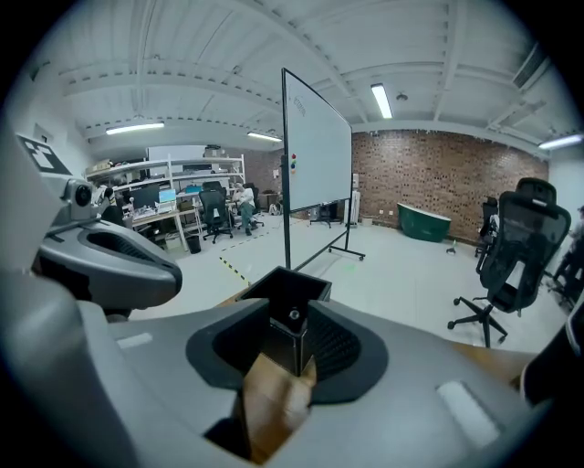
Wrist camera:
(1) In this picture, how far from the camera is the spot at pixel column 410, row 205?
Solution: Approx. 8.8 ft.
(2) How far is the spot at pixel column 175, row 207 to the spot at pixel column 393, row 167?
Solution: Approx. 15.8 ft.
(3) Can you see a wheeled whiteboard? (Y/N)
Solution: Y.
